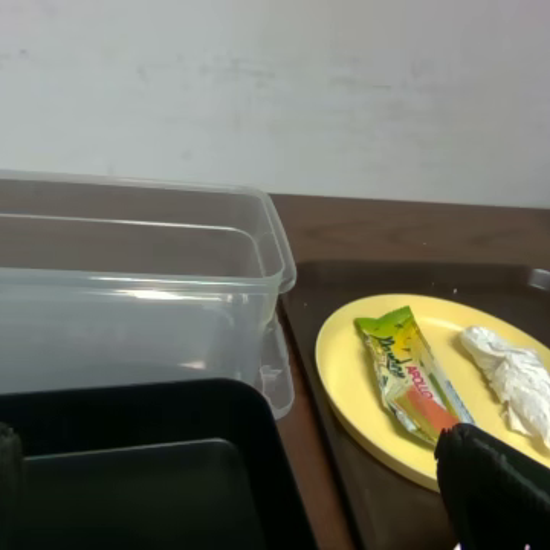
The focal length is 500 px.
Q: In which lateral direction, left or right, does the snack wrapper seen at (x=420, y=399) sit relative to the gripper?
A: right
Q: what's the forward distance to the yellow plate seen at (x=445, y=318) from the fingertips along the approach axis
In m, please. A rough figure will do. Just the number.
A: 0.28
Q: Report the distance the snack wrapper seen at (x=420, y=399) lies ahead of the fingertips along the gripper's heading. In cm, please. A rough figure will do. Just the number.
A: 18
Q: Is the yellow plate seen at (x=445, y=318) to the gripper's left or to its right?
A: right
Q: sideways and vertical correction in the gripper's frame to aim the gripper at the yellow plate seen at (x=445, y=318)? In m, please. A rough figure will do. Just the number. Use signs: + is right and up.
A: 0.17, -0.14
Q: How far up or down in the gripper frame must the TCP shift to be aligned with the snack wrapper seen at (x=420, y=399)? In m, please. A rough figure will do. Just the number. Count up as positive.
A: -0.14
